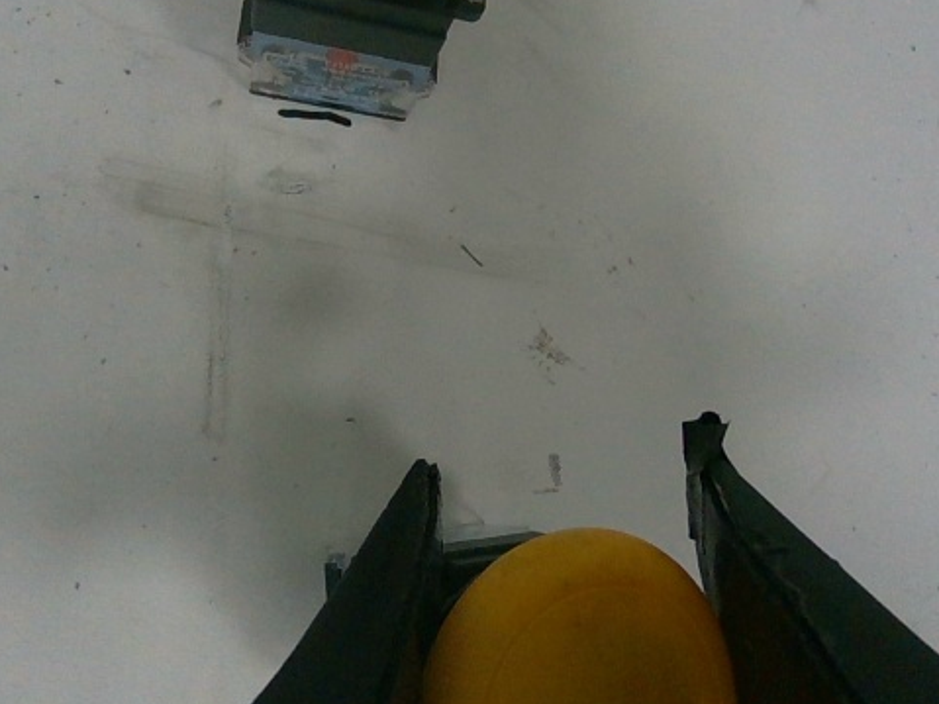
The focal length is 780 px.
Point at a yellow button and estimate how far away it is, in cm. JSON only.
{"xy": [583, 650], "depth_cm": 7.5}
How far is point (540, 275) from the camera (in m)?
0.164
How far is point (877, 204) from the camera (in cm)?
19.6
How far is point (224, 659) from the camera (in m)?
0.133
